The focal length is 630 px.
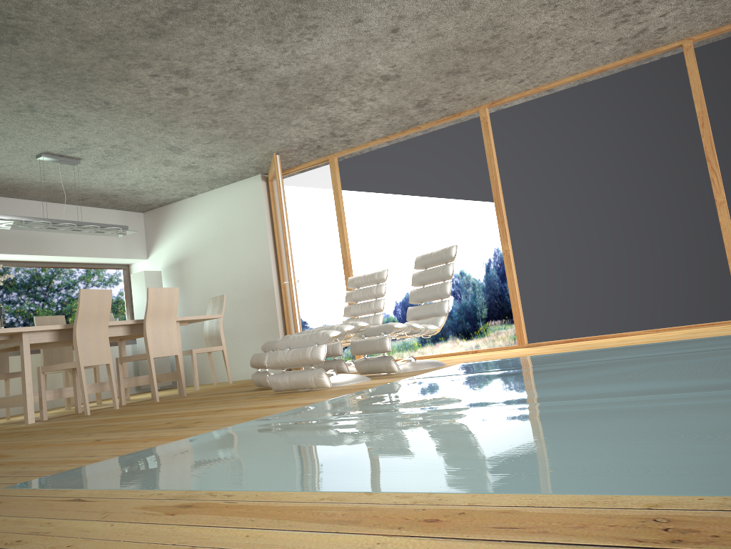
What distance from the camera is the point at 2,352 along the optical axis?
6.20 metres

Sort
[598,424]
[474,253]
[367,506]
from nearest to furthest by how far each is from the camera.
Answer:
[367,506] → [598,424] → [474,253]

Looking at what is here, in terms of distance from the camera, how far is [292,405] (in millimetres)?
3420

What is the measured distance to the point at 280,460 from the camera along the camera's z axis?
1786 millimetres

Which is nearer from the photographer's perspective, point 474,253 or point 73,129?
point 73,129

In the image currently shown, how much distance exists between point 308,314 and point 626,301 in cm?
1877

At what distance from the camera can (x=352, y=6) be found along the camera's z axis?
163 inches

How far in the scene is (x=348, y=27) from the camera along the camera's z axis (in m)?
4.42

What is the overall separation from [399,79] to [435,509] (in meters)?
4.78

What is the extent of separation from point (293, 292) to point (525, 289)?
241 centimetres

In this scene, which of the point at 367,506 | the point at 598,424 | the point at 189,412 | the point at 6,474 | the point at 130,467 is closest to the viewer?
the point at 367,506

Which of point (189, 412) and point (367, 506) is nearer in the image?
point (367, 506)

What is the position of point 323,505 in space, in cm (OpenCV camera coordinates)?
(-8, 48, 122)

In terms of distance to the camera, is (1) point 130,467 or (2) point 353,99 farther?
(2) point 353,99

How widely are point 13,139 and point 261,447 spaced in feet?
15.7

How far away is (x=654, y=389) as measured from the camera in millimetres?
2135

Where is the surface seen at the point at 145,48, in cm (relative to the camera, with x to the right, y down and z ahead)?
(-150, -141, 432)

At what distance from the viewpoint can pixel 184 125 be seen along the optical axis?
5822 mm

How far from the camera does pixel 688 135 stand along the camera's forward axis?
17.8 feet

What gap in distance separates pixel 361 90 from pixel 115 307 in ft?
16.8

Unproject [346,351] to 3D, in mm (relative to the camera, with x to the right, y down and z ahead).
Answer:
(-739, 3738, 24708)

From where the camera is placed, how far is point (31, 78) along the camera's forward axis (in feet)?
14.9

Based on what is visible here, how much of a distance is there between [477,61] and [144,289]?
5.19 metres
